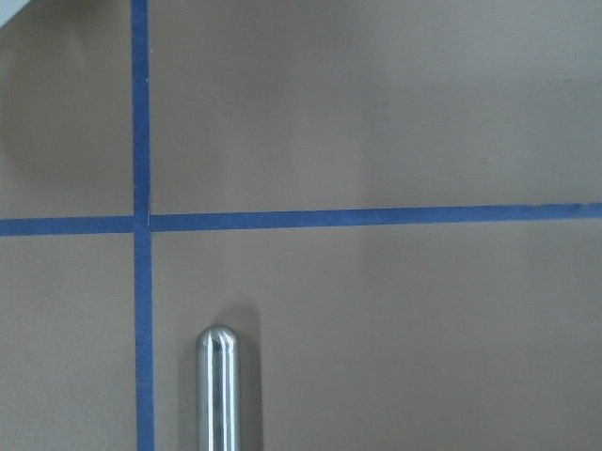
Tell me how far into the scene the spot at pixel (265, 225) sits, measured from the camera. (in m) A rough figure will do.
roughly 0.26 meters

Checking: how far is the spot at pixel (391, 136) from my camera right now? (in m) A rough figure will do.
roughly 0.26 meters

Judging from the image, how far is the spot at pixel (262, 89) from the spot at pixel (265, 225)? (in m) A rough figure will do.
roughly 0.08 meters

